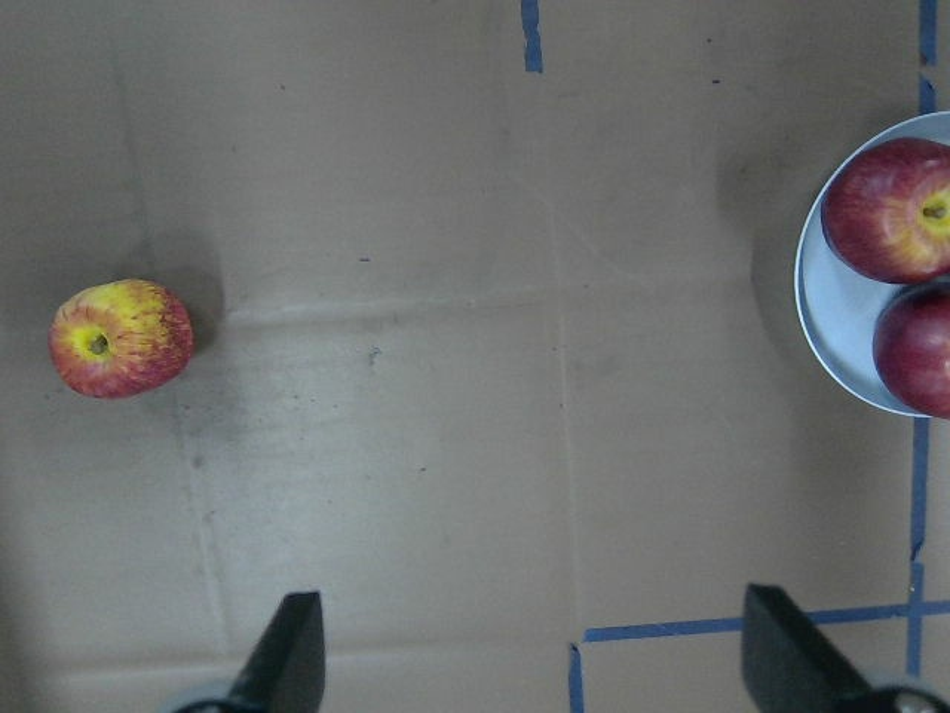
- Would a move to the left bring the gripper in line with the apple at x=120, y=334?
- Yes
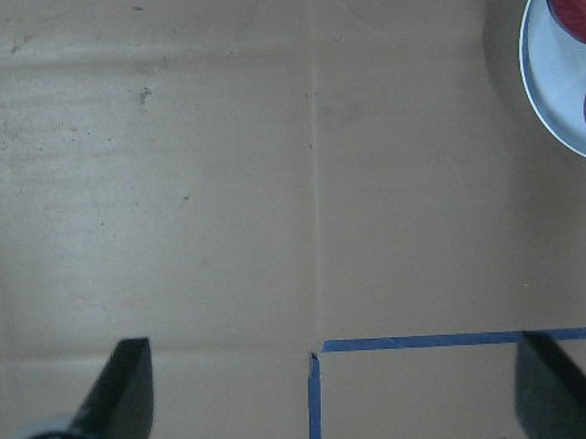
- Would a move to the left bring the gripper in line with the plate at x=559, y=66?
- No
